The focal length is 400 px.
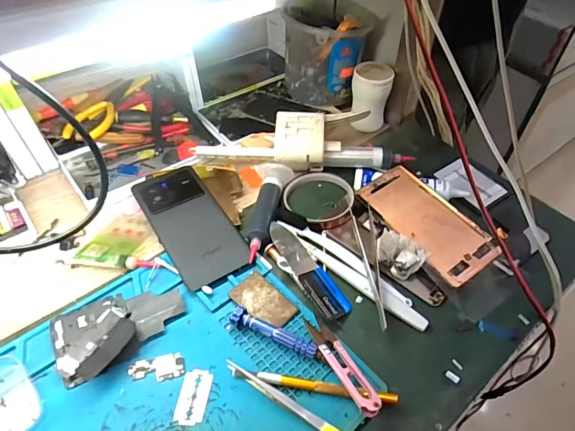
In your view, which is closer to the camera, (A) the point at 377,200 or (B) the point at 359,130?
(A) the point at 377,200

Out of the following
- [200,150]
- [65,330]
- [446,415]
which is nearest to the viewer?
[446,415]

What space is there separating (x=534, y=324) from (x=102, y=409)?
0.39 metres

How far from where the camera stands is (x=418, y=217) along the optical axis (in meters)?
0.44

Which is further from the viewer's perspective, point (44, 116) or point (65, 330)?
point (44, 116)

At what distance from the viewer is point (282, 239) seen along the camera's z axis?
42.3 cm

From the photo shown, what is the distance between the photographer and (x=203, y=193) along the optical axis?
47.6 cm

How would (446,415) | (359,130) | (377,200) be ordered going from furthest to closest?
(359,130)
(377,200)
(446,415)

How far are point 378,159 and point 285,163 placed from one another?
0.377ft

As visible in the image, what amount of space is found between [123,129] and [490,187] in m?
0.47

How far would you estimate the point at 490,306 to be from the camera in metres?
0.38

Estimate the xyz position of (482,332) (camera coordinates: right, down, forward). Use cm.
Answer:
(18.4, 11.1, 36.7)

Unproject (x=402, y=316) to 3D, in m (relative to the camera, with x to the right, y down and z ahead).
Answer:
(0.109, 0.096, 0.375)

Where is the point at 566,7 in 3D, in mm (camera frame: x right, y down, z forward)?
(637, -476, 866)

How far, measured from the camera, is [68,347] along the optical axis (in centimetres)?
36.1

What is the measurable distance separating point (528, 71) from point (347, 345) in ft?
3.20

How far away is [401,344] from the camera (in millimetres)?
362

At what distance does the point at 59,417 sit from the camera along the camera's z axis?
0.33 metres

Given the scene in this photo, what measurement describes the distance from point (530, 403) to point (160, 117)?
112.0 centimetres

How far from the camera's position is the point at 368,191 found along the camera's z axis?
47.1cm

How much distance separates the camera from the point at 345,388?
32.2 cm

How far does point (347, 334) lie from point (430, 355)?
0.252ft

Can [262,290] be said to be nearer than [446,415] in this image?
No
